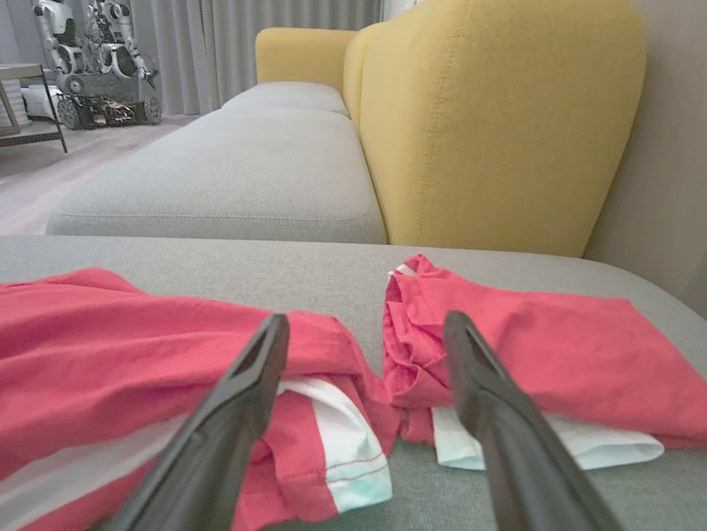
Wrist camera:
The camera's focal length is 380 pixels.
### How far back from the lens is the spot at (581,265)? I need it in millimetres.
Approximately 470 mm.

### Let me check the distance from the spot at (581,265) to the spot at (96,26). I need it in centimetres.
About 360 cm, straight-line.

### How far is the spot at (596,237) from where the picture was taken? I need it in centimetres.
60 cm, roughly.

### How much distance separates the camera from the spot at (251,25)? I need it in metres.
3.23 m, roughly.

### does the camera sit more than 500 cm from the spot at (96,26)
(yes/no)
No

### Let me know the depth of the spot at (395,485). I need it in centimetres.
Around 19 cm.

